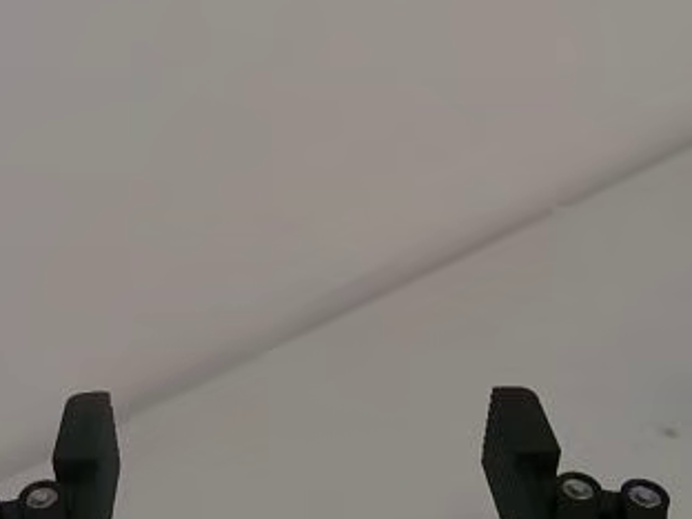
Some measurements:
Question: How far does the spot at 125,205 lie from the point of view of this shot (centimeters)? Roughly is fine. Digits only.
Answer: 36

Question: Please report the distance between the lens and the spot at 617,36. (Unit: centimeters) Roughly is fine. Digits only.
Answer: 54

Question: The spot at 182,92 is how far from the camera (centimeters)? Roughly is fine. Digits only.
Answer: 36

Question: Which is closer: the spot at 369,123, the spot at 200,78?
Answer: spot at 200,78

